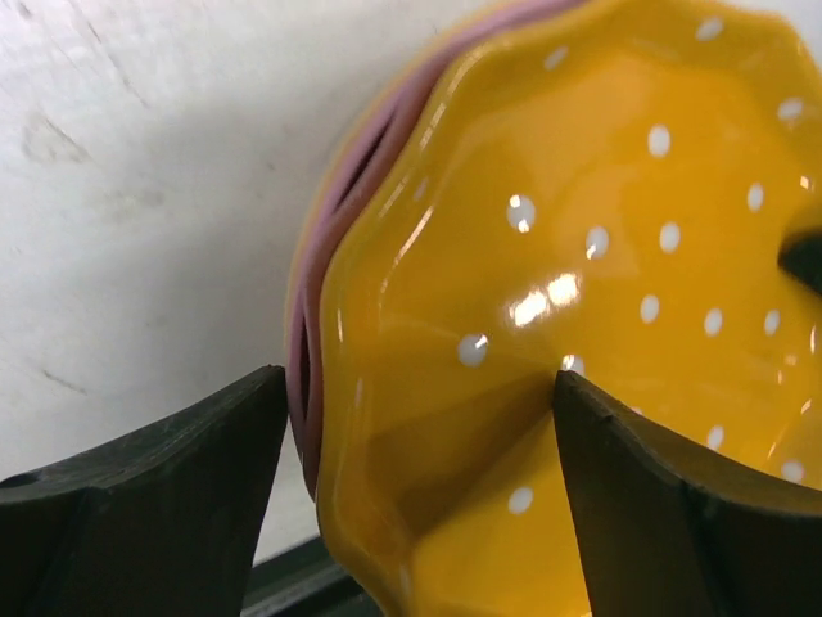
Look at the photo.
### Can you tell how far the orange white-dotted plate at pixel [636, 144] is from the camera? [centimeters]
approximately 14.9 cm

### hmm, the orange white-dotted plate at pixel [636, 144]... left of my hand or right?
right

